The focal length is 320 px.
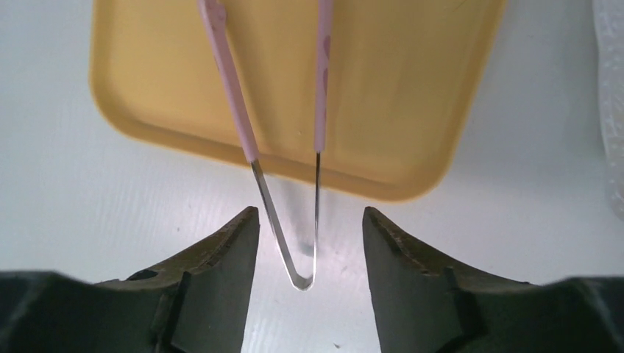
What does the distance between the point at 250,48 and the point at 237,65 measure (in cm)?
1.2

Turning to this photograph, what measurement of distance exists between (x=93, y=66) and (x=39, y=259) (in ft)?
0.503

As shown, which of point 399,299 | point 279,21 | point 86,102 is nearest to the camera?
point 399,299

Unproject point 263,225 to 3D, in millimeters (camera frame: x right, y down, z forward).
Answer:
(-35, 33, 214)

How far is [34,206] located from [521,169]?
0.328 meters

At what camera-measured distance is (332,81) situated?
18.8 cm

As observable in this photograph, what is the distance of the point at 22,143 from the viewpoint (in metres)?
0.213

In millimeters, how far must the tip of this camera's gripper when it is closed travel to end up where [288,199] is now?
61

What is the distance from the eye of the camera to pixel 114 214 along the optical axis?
0.221 m

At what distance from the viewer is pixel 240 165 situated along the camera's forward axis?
7.77 inches

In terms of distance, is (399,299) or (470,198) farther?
(470,198)

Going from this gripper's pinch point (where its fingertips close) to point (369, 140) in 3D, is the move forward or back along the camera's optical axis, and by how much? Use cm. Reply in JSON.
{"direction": "forward", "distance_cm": 4.5}

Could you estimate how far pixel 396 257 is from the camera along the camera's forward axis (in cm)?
9.1

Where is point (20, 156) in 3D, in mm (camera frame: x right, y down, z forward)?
(-202, -14, 216)

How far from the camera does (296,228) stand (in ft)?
0.696

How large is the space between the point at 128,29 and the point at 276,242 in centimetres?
16.0

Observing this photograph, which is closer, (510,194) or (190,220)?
(510,194)

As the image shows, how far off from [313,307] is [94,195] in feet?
0.564

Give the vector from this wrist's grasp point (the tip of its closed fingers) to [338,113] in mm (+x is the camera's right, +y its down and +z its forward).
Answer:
(16, -55, 42)

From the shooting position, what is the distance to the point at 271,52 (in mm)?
187

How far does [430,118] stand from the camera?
0.188 m

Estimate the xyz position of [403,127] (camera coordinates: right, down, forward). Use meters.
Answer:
(0.053, -0.030, 0.191)

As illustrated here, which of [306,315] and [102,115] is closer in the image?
[102,115]

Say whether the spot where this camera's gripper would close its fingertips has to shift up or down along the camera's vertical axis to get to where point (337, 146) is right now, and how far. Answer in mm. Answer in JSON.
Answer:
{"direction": "up", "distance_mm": 35}

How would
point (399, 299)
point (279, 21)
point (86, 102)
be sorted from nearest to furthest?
1. point (399, 299)
2. point (279, 21)
3. point (86, 102)

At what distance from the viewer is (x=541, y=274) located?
207mm
